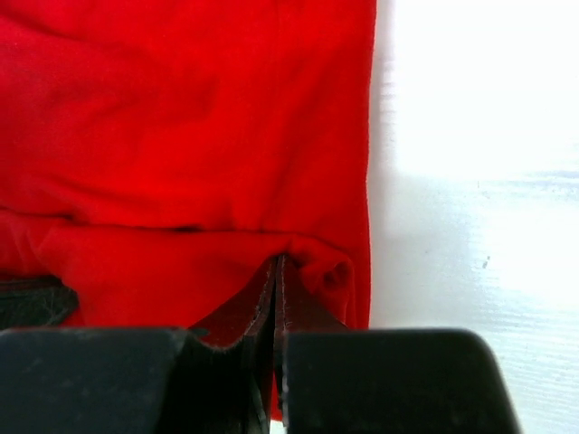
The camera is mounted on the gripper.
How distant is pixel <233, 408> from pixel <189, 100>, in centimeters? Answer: 11.8 cm
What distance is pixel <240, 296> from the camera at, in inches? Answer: 4.0 in
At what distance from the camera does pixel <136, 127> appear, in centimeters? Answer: 15.1 cm
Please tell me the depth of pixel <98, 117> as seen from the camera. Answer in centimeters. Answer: 15.5 cm
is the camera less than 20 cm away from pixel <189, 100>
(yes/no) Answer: yes
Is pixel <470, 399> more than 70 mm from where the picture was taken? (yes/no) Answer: no
